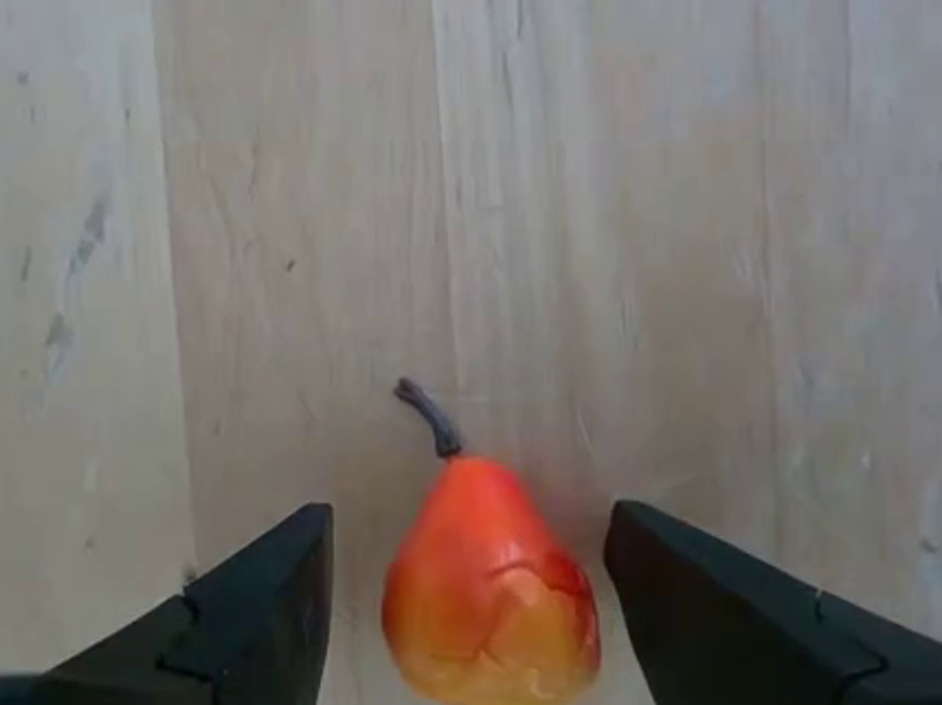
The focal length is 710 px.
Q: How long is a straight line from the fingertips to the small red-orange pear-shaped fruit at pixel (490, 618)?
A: 2.3 cm, roughly.
